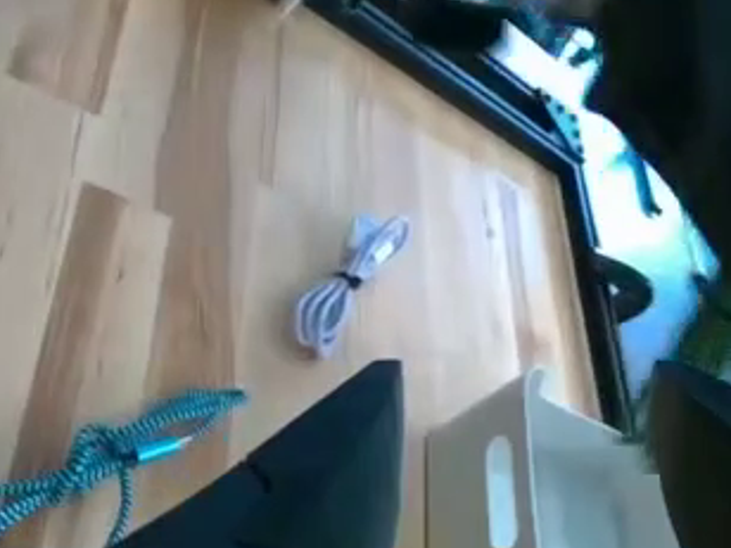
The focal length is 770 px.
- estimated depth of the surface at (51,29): 398mm
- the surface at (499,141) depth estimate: 666mm
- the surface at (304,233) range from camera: 455mm
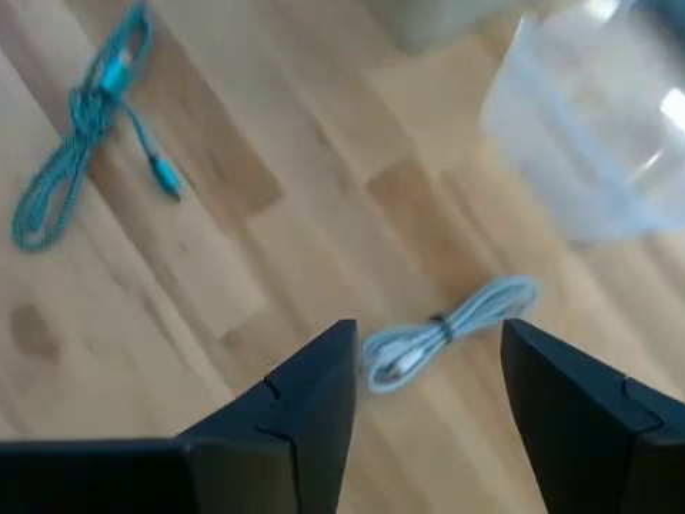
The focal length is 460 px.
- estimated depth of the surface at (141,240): 276mm
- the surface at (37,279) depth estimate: 269mm
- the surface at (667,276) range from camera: 294mm
